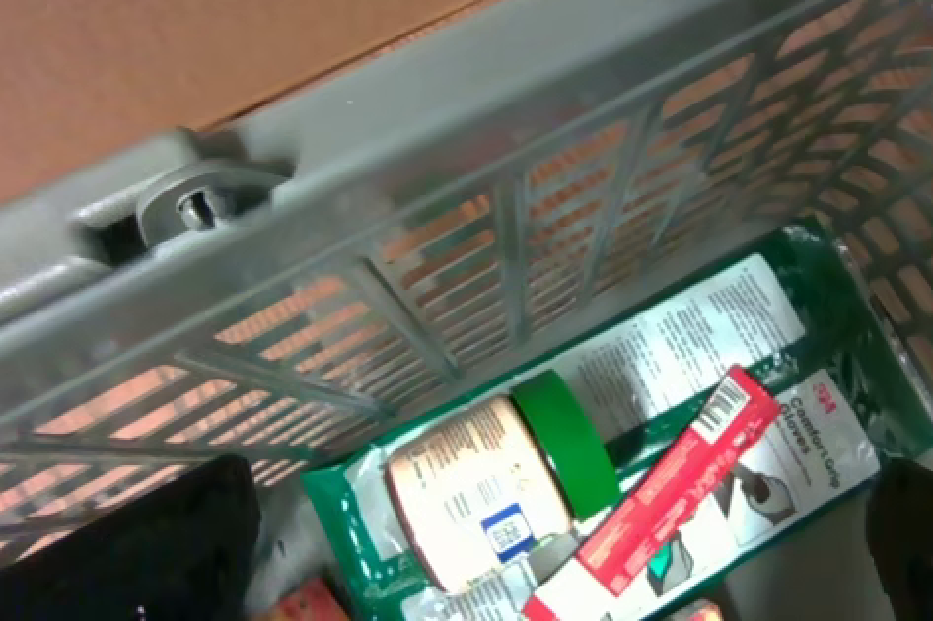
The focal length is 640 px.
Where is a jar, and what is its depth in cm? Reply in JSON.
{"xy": [505, 474], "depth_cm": 25.3}
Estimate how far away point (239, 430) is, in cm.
19.3
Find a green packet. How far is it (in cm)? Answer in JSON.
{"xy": [770, 312], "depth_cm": 34.1}
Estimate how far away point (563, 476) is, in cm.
25.7
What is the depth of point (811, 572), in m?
0.322
